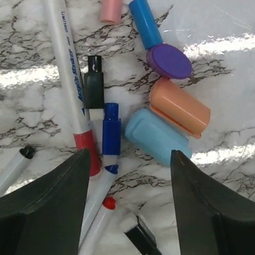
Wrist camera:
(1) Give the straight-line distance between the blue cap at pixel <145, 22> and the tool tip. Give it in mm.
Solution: approximately 82mm
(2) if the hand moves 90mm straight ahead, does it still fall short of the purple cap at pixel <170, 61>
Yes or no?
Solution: no
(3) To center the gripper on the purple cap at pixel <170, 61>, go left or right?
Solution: right
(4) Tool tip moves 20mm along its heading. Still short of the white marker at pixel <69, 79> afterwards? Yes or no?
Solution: yes
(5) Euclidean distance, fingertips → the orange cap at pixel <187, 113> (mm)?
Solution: approximately 47mm
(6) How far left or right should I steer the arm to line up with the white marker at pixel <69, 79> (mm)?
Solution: left: 39mm
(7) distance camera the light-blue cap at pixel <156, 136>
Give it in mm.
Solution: approximately 175mm
